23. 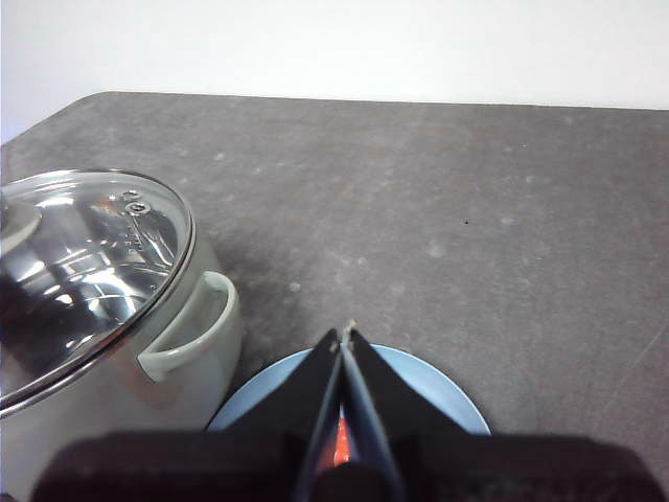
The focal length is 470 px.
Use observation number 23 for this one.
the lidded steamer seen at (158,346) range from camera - 272 millimetres
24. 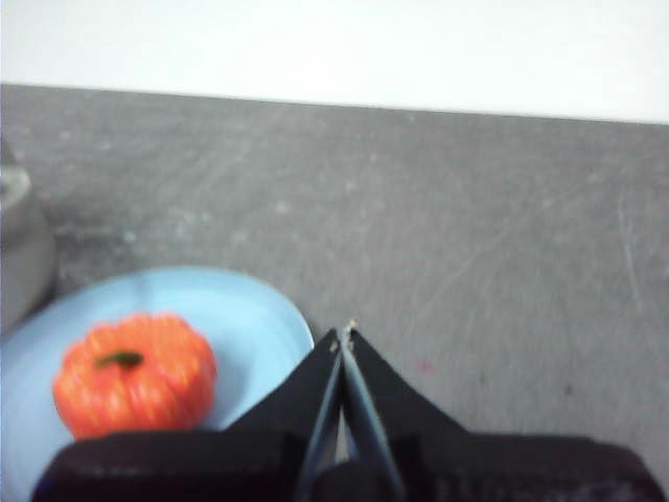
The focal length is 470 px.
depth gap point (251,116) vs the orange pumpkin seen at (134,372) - 466 millimetres
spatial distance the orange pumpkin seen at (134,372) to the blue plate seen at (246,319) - 107 millimetres
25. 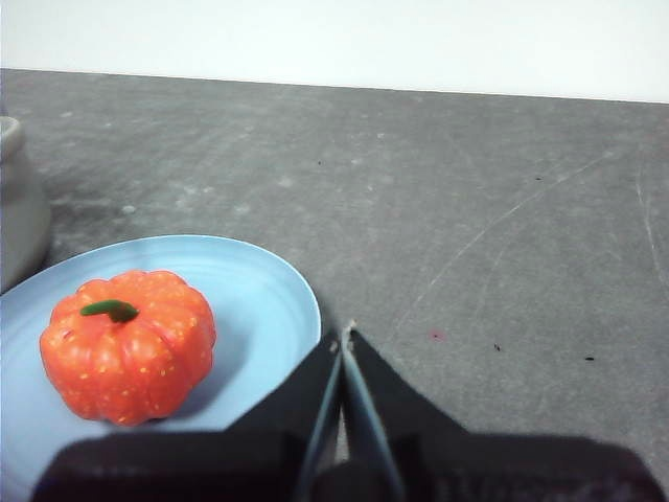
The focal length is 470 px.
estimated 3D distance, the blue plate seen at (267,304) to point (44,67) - 788 millimetres
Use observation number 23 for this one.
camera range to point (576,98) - 659 millimetres
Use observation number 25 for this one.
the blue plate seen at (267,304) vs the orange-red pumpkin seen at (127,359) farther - the blue plate
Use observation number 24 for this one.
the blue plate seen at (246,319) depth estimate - 342 millimetres
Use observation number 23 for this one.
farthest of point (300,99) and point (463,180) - point (300,99)
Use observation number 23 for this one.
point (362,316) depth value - 424 millimetres
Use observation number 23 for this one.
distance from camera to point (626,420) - 322 millimetres
